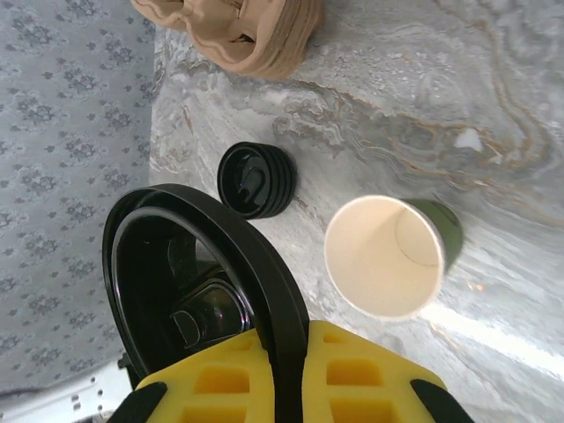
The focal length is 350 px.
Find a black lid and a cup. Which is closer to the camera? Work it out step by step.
Black lid: pixel (256, 172), depth ≈ 40.4 cm
Cup: pixel (392, 248), depth ≈ 32.6 cm
Depths: 32.6 < 40.4
Answer: cup
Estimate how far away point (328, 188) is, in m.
0.388
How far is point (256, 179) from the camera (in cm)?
40.5
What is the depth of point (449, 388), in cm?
32.4
